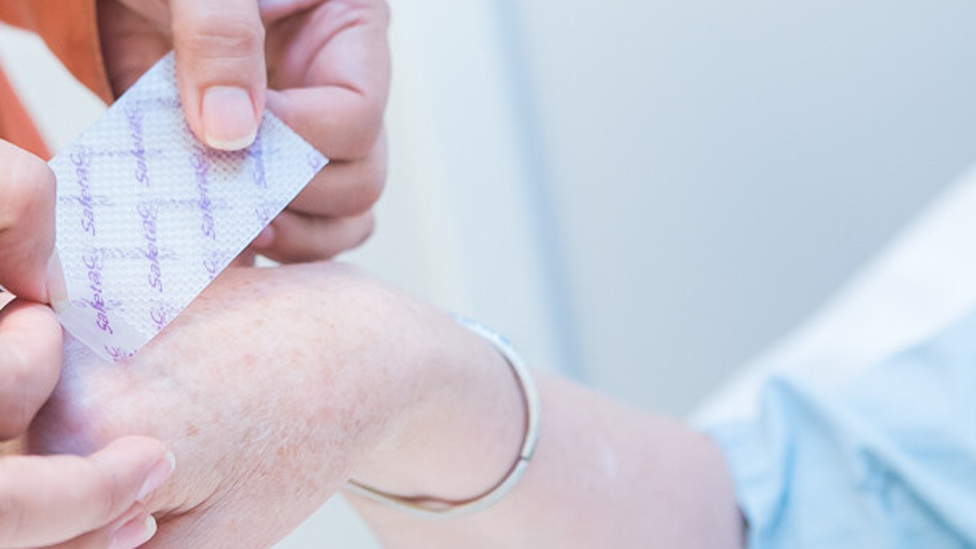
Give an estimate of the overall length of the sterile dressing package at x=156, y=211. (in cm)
6.6 cm.
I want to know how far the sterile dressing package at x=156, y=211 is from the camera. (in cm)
40.3 cm.
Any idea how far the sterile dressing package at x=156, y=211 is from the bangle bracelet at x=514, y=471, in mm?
120 mm.
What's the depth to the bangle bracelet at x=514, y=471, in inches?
17.7 in.
